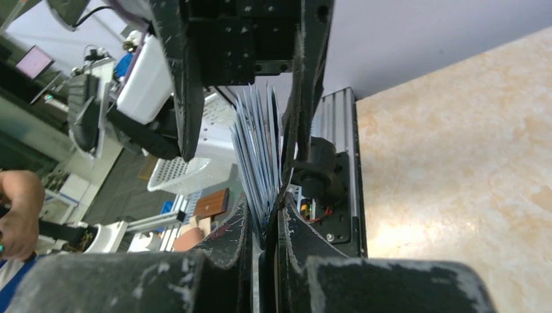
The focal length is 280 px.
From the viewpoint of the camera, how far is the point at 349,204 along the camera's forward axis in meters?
0.524

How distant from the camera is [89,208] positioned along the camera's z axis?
3.723m

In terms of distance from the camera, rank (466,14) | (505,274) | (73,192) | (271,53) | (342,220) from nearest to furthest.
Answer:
1. (271,53)
2. (505,274)
3. (342,220)
4. (466,14)
5. (73,192)

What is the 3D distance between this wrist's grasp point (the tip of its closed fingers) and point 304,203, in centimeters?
44.6

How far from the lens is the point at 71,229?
0.857 m

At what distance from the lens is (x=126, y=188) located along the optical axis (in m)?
3.296

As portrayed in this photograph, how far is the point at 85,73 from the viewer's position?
1.977ft

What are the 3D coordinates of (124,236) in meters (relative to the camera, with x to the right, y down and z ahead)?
(-0.494, 0.253, 0.907)

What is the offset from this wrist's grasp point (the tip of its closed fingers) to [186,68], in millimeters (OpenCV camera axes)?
(-46, -71, 8)

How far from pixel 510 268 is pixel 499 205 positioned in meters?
0.088

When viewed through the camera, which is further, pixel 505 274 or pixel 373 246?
pixel 373 246

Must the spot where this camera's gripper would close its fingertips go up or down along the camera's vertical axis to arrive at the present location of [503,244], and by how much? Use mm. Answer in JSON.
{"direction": "down", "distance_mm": 92}

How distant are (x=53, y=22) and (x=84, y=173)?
79.68 inches

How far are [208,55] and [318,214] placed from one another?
0.418 meters

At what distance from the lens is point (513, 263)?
34.7 cm

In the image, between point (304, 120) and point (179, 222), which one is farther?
point (179, 222)

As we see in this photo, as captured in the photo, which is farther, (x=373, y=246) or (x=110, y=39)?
(x=110, y=39)

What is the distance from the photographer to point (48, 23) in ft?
9.599

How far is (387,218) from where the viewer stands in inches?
18.70

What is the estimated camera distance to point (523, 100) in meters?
0.454

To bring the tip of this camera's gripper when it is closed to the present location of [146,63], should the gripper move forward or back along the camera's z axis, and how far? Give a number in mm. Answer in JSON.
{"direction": "forward", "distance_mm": 200}

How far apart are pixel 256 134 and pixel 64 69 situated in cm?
389.3

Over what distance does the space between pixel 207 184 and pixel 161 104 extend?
41.3 centimetres

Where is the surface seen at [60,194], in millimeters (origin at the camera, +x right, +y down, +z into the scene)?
(-2883, 482, 3714)

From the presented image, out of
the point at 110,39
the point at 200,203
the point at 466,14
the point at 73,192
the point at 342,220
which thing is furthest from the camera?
the point at 73,192

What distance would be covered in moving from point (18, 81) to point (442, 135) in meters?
5.377

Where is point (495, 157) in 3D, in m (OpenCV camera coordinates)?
(0.338, -0.002, 0.430)
